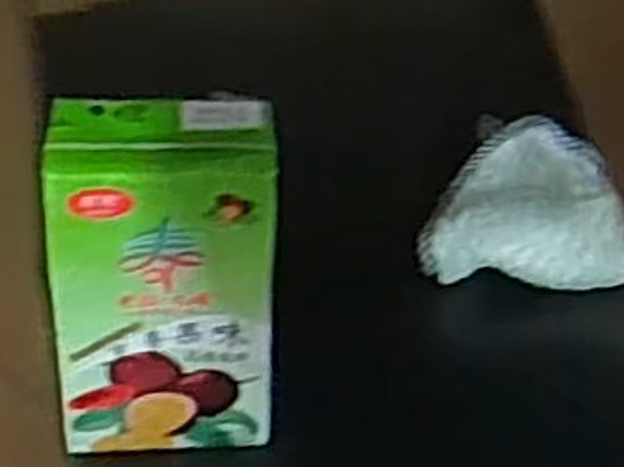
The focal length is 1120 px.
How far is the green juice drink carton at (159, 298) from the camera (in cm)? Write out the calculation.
Opposite edges: (157, 98), (157, 451)
True size ≈ 10.9 cm
Size in pixels = 451 - 98 = 353 px
Depth = focal length · true size / size in pixels = 1120 · 10.9 / 353 = 34.6 cm
